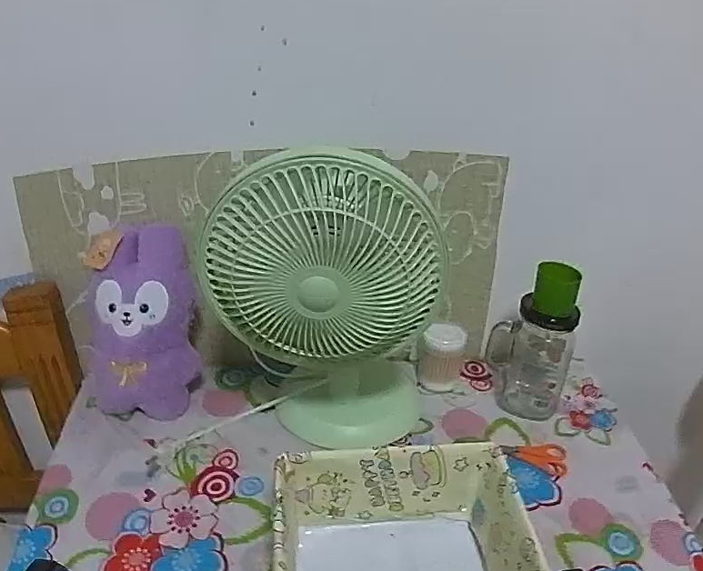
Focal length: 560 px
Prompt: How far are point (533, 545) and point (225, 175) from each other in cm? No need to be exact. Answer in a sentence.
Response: It comes to 50cm.

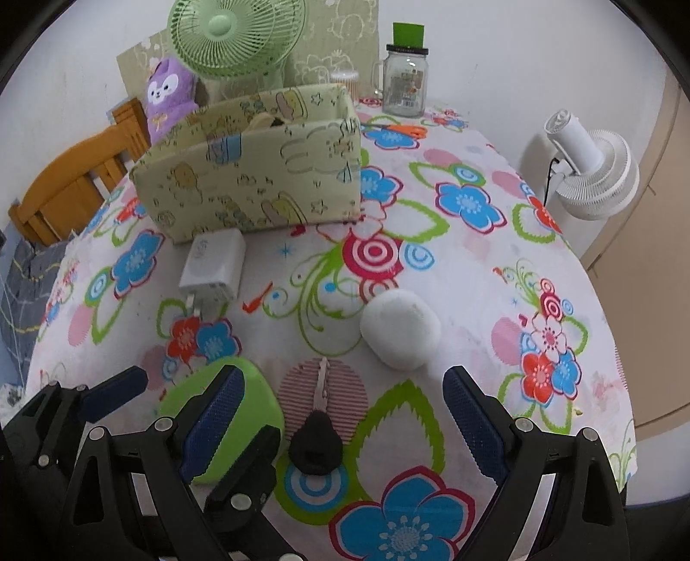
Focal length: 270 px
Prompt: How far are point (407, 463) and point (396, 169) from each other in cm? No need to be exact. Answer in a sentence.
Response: It comes to 29cm.

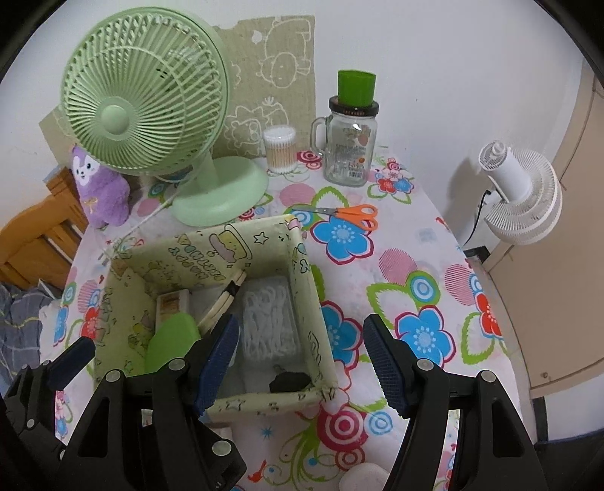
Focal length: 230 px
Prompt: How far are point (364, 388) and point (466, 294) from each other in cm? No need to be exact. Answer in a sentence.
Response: It comes to 18cm.

